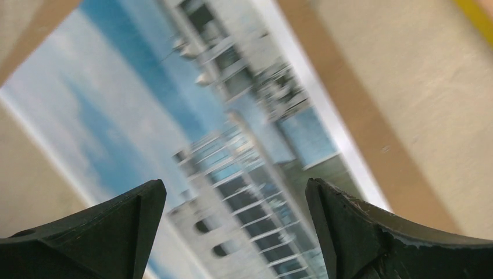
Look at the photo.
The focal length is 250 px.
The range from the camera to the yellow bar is 0.170 meters.
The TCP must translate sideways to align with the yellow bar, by 0.162 meters right.
